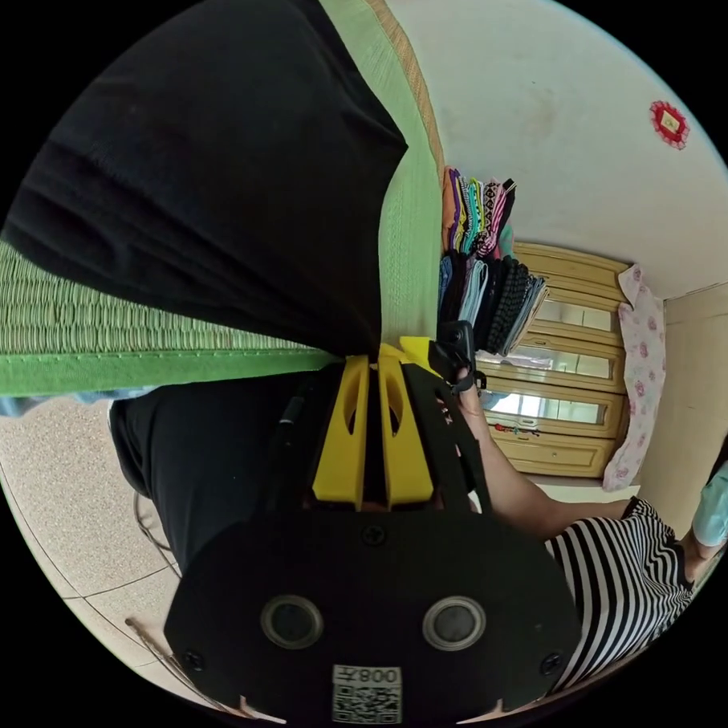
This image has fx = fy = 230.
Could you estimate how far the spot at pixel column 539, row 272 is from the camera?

I'd say 50.9 in.

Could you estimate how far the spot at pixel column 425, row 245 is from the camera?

I'd say 21.3 in.

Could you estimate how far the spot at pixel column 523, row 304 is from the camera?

I'd say 29.2 in.

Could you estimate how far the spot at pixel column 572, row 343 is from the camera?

I'd say 48.9 in.

